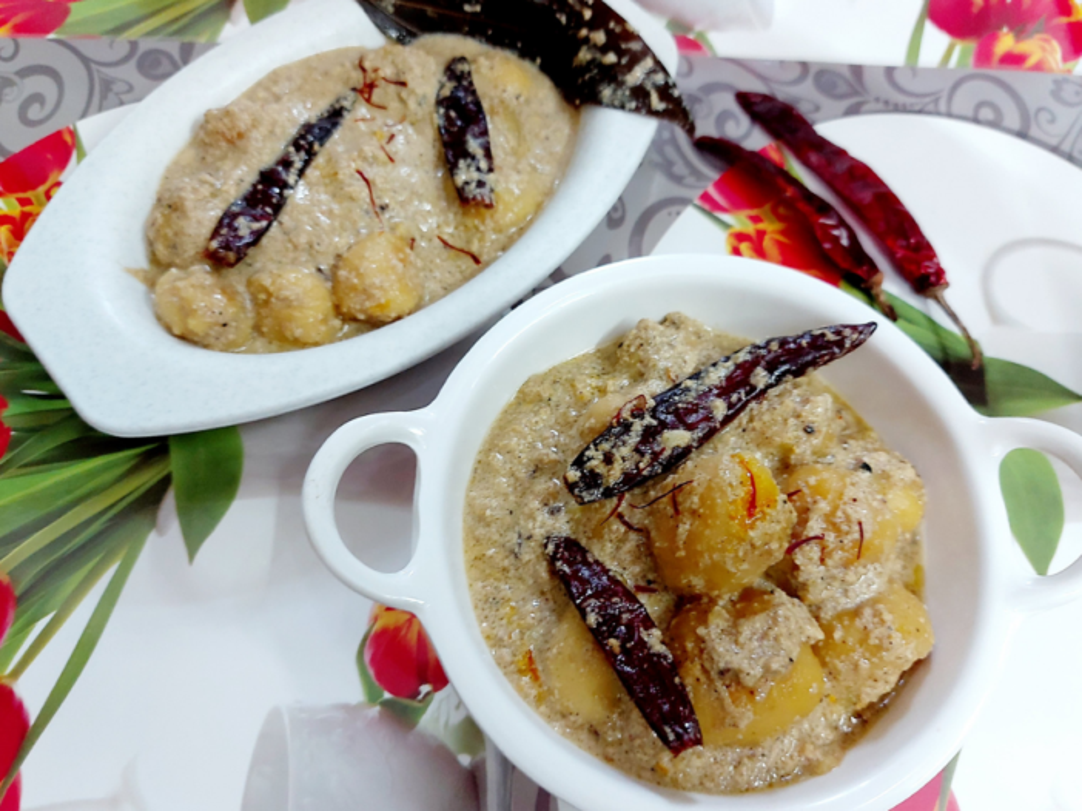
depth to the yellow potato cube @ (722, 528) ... 18.7 cm
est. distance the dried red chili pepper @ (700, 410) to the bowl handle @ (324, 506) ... 9.7 cm
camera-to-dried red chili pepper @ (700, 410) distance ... 21.0 cm
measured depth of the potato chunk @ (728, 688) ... 18.4 cm
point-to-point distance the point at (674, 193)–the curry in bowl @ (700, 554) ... 16.8 cm
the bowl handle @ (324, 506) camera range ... 18.7 cm
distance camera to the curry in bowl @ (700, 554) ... 18.9 cm
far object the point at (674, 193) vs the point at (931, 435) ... The point at (674, 193)
